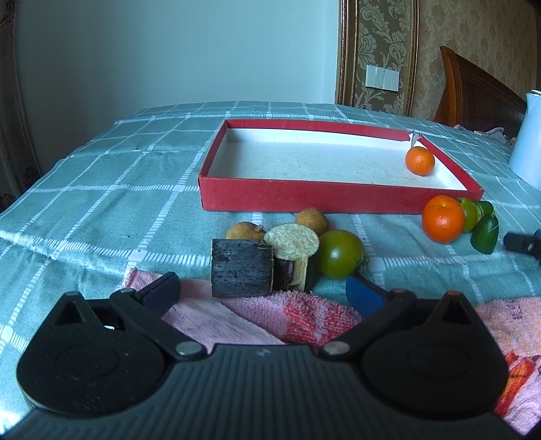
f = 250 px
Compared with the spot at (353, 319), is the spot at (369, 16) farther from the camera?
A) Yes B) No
A
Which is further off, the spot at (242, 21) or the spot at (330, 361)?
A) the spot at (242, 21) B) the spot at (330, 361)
A
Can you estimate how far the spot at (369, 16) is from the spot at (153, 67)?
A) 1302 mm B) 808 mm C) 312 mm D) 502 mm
B
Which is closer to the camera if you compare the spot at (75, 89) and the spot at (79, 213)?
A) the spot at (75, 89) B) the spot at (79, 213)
B
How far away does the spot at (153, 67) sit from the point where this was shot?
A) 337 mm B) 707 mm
B
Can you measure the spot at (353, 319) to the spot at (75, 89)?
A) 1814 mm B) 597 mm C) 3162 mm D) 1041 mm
D
